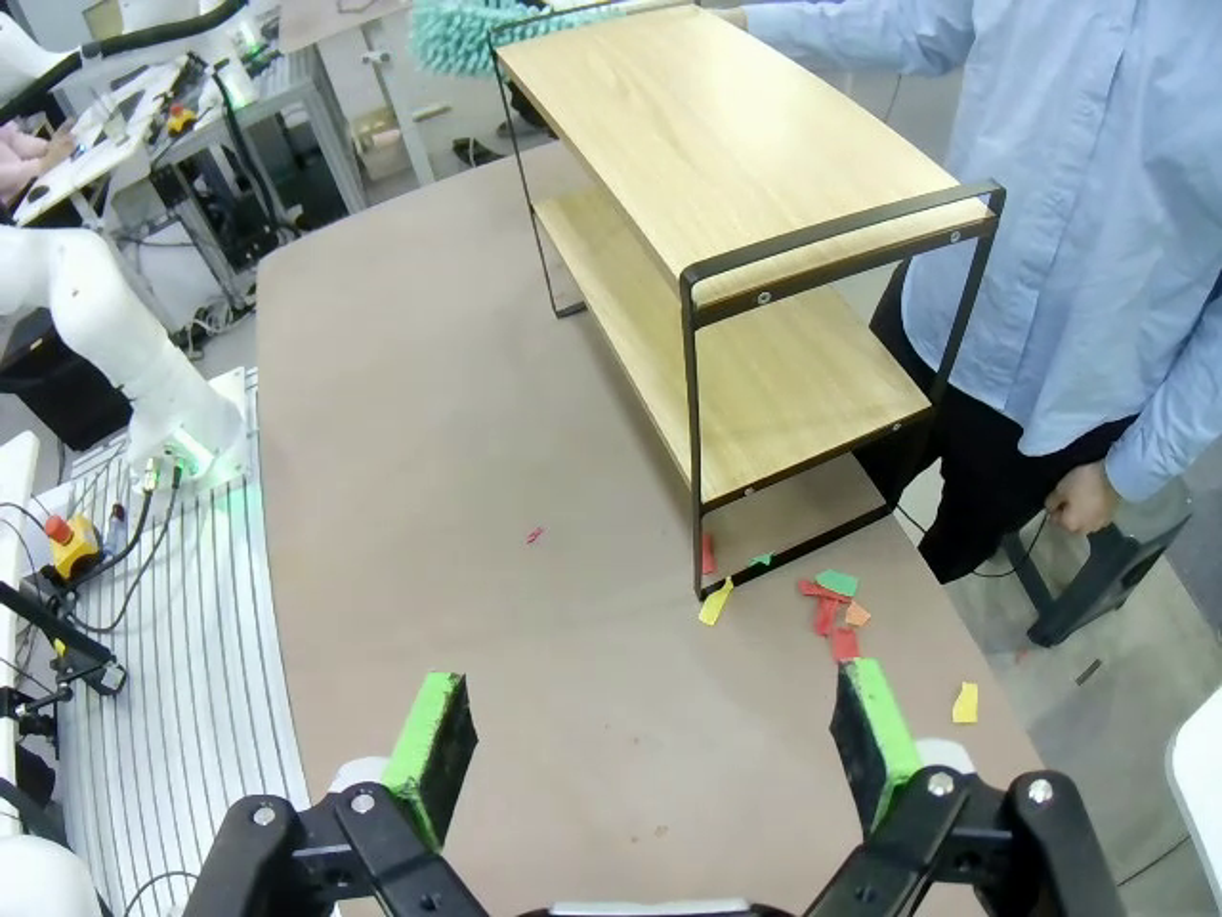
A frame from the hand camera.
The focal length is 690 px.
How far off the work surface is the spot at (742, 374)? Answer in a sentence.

It's 16.1 cm up.

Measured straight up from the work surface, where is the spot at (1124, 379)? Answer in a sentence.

It's 15.0 cm up.

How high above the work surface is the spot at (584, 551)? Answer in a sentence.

It's 0.0 cm up.

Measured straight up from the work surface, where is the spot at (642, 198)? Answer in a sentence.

Its height is 34.2 cm.

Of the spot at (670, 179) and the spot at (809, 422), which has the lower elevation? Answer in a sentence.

The spot at (809, 422) is lower.

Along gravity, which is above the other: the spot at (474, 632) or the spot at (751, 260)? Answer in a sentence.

It's the spot at (751, 260).

